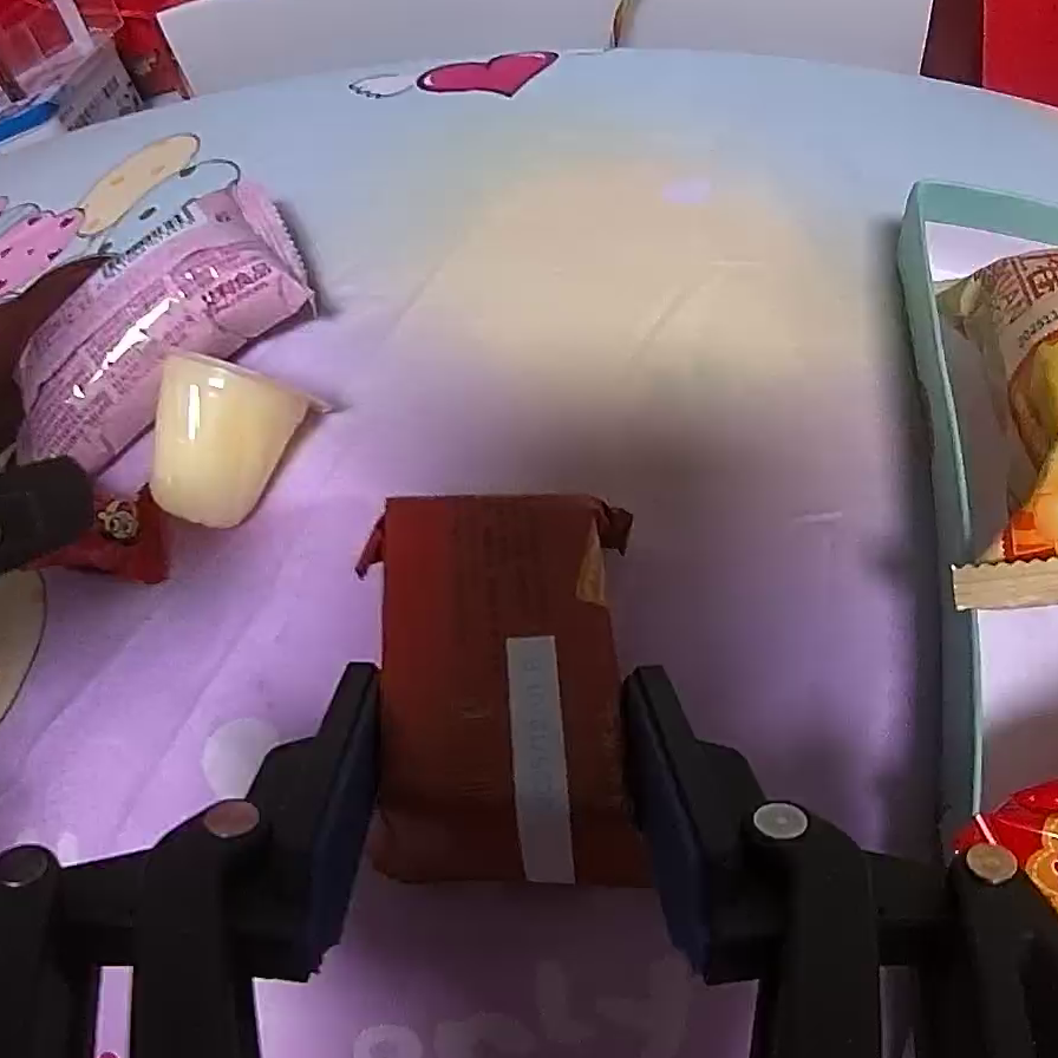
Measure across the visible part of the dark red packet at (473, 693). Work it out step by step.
Real size ~ 3.9 cm
Opposite edges: (380, 695), (618, 690)
Size in pixels = sqrt((618 - 380)**2 + (695 - 690)**2) = 238 px
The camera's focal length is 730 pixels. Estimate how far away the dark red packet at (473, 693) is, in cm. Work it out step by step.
Depth = focal length * real size / size in pixels = 730 * 3.9 / 238 = 12.0 cm
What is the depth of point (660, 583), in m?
0.147
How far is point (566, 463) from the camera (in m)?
0.165
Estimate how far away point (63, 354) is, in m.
0.173
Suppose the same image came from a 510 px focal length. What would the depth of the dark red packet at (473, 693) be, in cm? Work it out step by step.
Depth = focal length * real size / size in pixels = 510 * 3.9 / 238 = 8.4 cm
